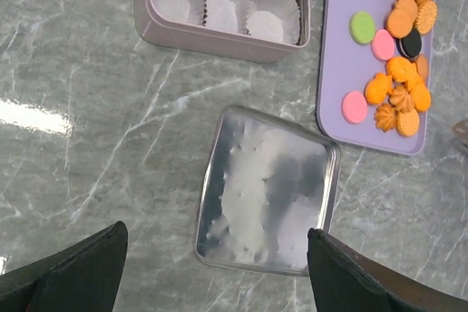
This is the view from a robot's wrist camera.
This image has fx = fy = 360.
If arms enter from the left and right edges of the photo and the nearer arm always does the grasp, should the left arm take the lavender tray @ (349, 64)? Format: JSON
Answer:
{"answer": "no"}
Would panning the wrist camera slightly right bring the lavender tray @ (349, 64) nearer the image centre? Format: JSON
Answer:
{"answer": "yes"}
